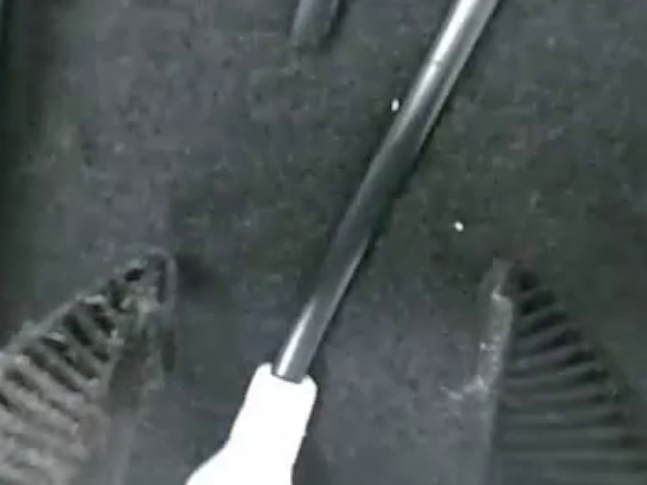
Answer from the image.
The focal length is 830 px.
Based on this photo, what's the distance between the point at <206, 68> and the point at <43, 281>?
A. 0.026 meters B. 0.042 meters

B

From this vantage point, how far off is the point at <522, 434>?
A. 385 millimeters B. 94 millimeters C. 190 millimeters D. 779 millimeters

B

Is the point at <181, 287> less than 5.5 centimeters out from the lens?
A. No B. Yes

A

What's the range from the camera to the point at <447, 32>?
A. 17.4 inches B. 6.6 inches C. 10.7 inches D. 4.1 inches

D

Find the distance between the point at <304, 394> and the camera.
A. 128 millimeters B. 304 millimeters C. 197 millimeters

A

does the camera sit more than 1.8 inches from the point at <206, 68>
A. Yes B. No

A

